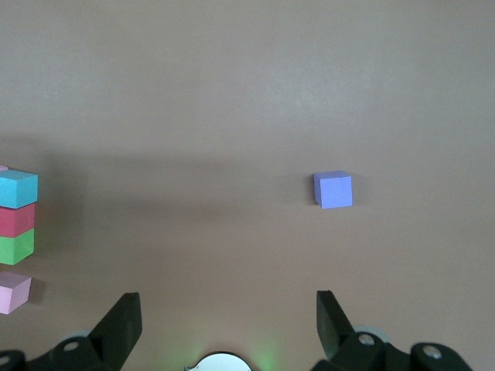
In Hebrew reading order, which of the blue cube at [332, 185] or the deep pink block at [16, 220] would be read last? The deep pink block
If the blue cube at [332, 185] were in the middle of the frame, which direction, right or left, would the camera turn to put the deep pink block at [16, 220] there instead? Left
